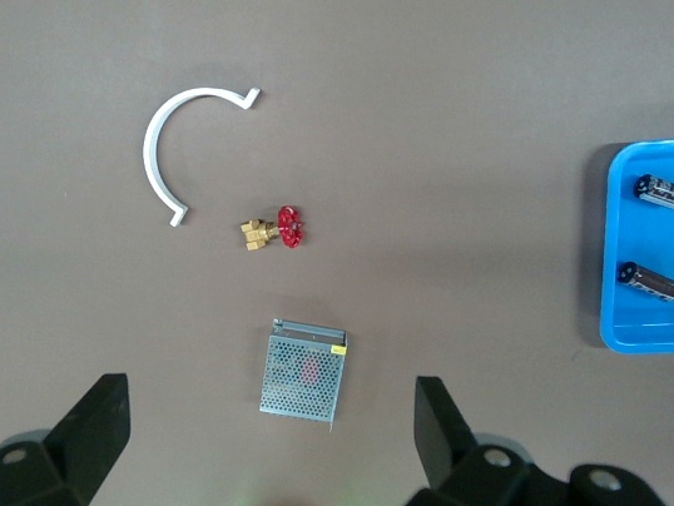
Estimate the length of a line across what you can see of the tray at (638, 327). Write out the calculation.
Real size ≈ 26.4 cm
Edge pixels: (648, 142), (648, 353)
Size in the image = 353 - 142 = 211 px
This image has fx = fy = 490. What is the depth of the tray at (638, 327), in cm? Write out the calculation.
Depth = focal length · real size / size in the image = 490 · 26.4 / 211 = 61.3 cm
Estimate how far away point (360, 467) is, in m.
0.686
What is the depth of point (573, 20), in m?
0.562
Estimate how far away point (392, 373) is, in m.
0.657
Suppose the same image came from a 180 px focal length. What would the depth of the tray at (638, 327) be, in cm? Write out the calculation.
Depth = focal length · real size / size in the image = 180 · 26.4 / 211 = 22.5 cm
